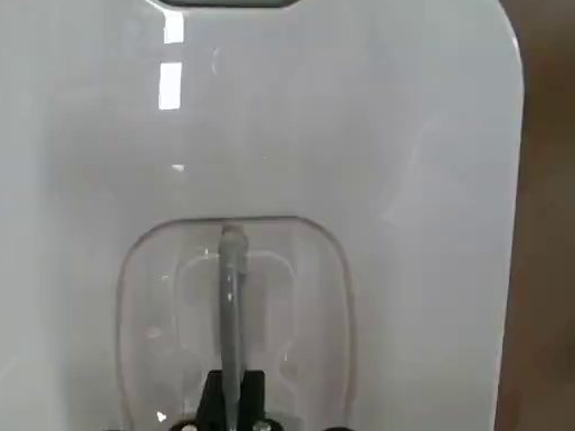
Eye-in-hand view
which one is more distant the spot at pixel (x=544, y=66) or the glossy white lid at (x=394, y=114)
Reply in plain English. It would be the spot at pixel (x=544, y=66).
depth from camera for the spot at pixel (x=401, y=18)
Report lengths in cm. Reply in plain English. I'd estimate 15.3 cm.
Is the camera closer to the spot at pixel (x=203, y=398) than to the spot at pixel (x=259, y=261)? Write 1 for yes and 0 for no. 1
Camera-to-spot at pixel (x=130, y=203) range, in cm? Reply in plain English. It's about 15.0 cm away.
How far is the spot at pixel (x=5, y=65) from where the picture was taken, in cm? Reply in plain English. Roughly 13.5 cm.
